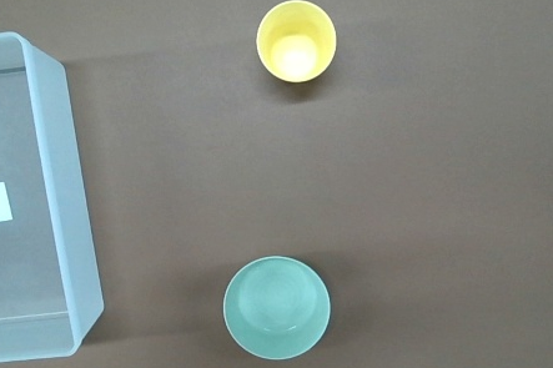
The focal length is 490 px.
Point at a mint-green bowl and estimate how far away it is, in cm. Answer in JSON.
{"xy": [276, 306], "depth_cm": 58.6}
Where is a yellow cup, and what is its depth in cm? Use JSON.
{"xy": [297, 40], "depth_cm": 53.9}
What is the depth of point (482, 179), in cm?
56.2
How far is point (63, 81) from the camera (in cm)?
54.3
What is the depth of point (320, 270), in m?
0.582
